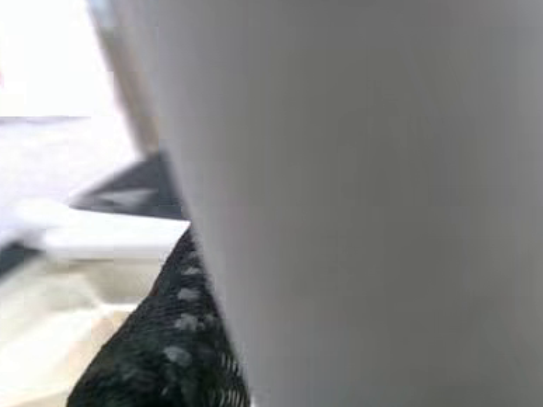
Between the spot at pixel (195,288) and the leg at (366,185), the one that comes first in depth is the leg at (366,185).
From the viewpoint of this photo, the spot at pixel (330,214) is 5.4 cm away.
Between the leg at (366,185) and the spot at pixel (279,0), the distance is 1.8 cm.
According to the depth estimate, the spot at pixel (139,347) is 6.6 cm from the camera.
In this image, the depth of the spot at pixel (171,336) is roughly 6.7 cm.
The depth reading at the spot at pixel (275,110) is 5.2 cm.
